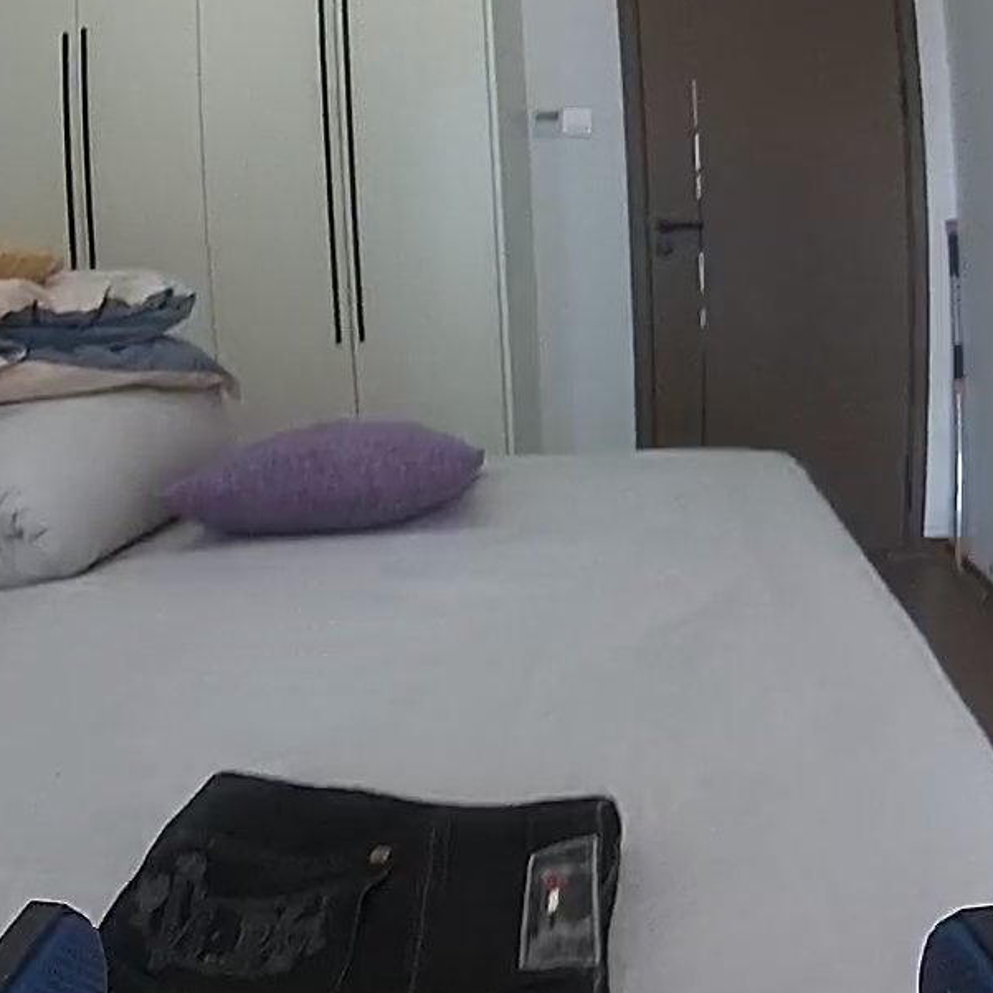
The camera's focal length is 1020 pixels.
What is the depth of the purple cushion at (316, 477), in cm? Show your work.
Actual size ≈ 41.3 cm
Edge pixels: (170, 486), (480, 467)
Apparent size = √((480 - 170)² + (486 - 467)²) = 311 px
Depth = focal length × actual size / apparent size = 1020 × 41.3 / 311 = 135.5 cm
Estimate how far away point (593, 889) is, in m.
0.484
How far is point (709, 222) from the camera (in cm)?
277.5
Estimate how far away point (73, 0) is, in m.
2.265
